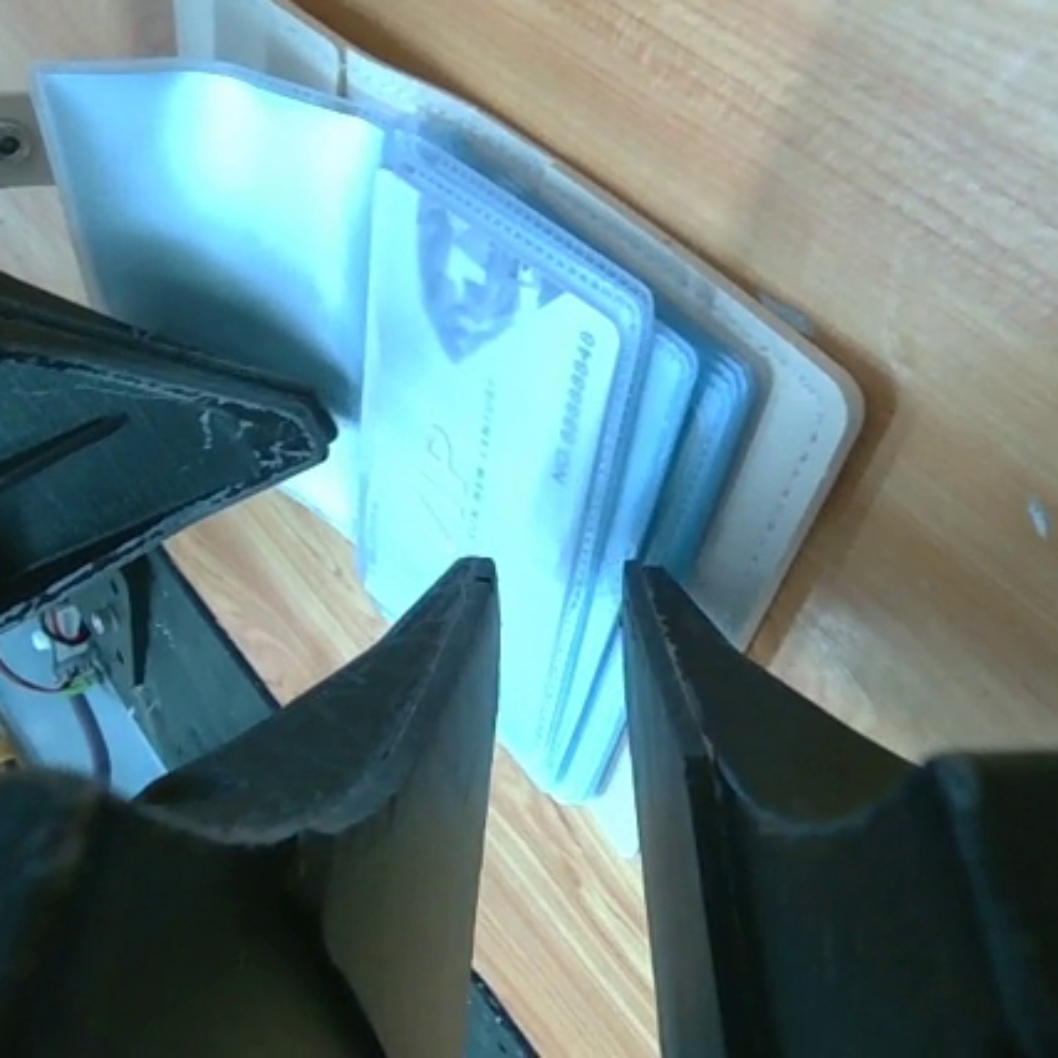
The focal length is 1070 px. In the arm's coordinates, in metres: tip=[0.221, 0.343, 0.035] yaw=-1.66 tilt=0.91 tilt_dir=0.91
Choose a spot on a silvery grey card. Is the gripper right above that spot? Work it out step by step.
Silvery grey card: pixel (496, 402)
Going straight down, the gripper lands at: (571, 564)
Error right in the image ≈ -0.016 m
Error up in the image ≈ 0.021 m
Image right, in the arm's axes = (cos(yaw), sin(yaw)) = (cos(-1.66), sin(-1.66)) = (-0.089, -0.996)
Image up, in the arm's axes = (-sin(yaw), cos(yaw)) = (0.996, -0.089)
Move = error right × image right + error up × image up = -0.016 × (-0.089, -0.996) + 0.021 × (0.996, -0.089) = (0.022, 0.014) m
Target = tip + move = (0.221, 0.343) + (0.022, 0.014) = (0.243, 0.357) m
Distance to move = √(0.022² + 0.014²) = 0.026 m
Lined up (within 0.02 m)? 0.026 ≥ 0.02, so no
